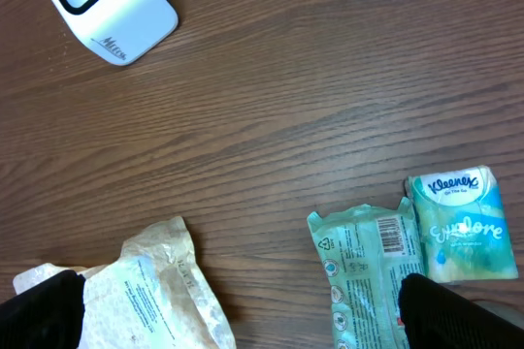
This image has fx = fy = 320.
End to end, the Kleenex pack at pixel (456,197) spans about 0.071 m.
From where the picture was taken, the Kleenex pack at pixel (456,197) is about 0.209 m away.
